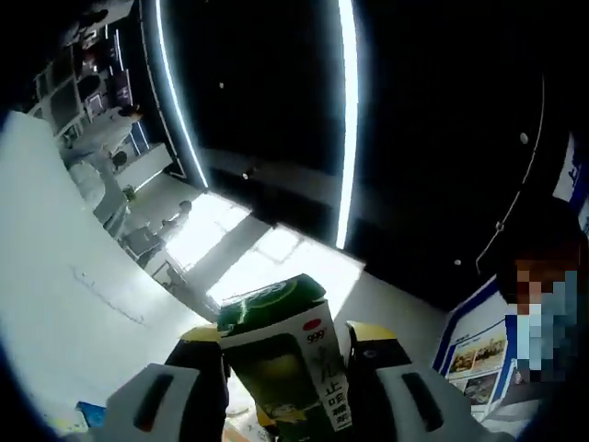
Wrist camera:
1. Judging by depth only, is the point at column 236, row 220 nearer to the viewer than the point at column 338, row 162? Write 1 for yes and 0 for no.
0
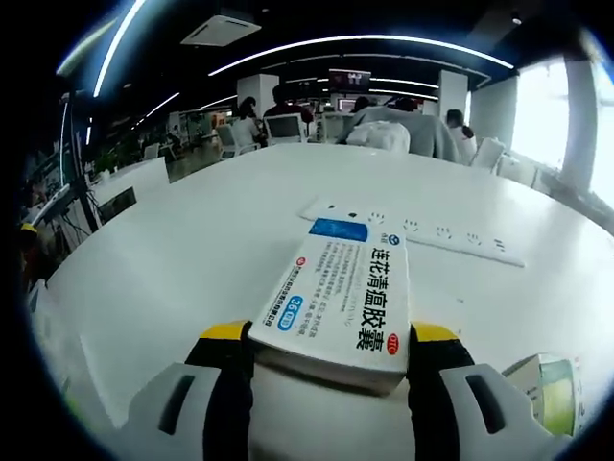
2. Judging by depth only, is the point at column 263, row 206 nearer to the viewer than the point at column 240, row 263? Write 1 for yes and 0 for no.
0
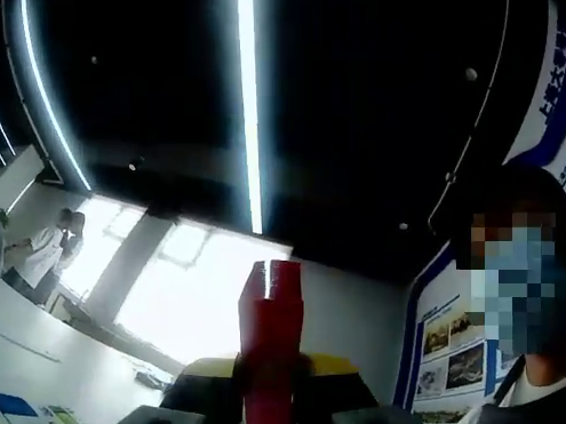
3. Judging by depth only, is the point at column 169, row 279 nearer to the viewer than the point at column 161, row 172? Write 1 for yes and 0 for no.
1
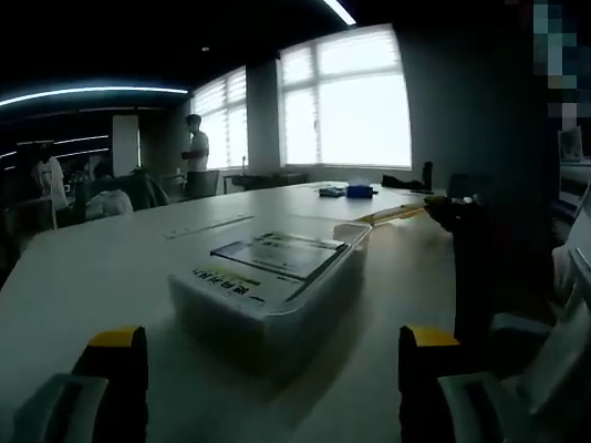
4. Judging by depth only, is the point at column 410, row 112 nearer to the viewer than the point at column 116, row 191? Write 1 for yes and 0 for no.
0
